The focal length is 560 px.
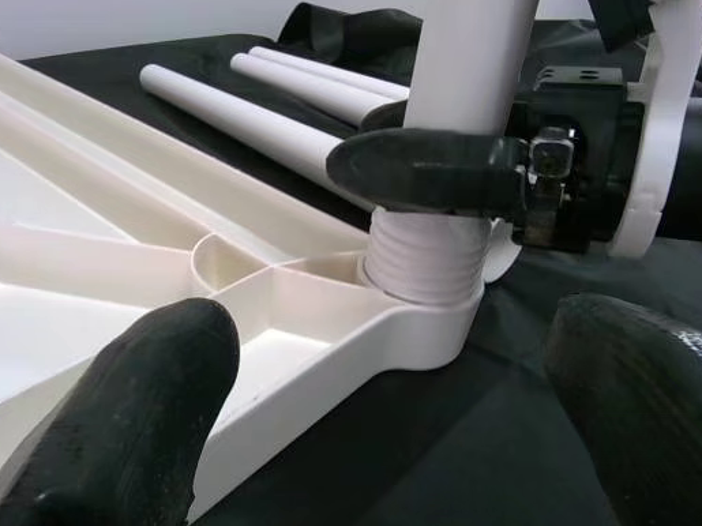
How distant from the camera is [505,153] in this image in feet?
0.522

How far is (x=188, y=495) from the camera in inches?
3.11

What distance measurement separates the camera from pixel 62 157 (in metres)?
0.292

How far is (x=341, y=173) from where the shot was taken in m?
0.181

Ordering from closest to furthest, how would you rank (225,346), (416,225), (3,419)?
1. (225,346)
2. (3,419)
3. (416,225)

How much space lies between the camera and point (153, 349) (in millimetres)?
75

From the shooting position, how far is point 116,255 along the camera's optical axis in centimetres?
20.6

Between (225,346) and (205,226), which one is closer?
(225,346)

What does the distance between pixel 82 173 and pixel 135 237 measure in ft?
0.163

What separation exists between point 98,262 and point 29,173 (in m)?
0.138

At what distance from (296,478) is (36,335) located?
11.0cm

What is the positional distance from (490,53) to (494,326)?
0.411ft

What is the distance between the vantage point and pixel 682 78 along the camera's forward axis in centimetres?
15.4

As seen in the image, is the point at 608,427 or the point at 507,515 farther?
the point at 507,515

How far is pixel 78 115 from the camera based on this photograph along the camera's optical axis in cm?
33.6

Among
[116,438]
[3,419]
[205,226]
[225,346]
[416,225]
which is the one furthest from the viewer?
[205,226]

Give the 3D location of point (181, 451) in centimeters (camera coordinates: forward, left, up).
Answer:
(7.2, 2.2, -2.5)

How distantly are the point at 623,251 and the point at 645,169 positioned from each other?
0.028 metres

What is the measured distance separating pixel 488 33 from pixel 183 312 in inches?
4.73

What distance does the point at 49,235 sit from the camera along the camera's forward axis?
206 mm

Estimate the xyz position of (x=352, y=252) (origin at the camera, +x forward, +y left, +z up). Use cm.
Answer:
(22.6, -0.1, 0.4)

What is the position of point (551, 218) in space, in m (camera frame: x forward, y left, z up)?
(0.177, -0.063, 0.014)

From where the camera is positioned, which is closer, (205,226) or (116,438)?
(116,438)
